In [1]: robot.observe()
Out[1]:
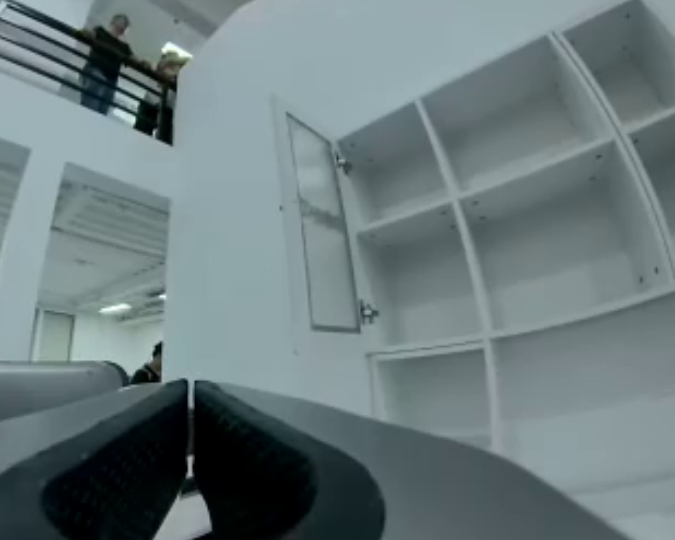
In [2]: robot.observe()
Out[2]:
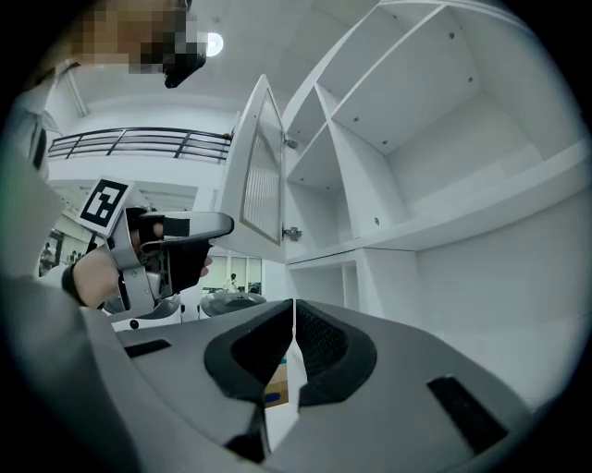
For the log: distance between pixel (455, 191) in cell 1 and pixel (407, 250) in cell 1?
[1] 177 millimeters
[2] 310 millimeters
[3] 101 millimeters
2
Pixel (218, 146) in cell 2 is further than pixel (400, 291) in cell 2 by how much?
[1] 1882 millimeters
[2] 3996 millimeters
1
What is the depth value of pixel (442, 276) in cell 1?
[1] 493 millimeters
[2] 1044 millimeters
2
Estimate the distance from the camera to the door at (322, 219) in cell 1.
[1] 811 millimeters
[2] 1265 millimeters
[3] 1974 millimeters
1
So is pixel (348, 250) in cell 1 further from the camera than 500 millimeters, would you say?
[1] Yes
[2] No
1
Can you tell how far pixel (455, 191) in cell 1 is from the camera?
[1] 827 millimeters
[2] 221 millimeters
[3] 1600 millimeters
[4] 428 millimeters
1
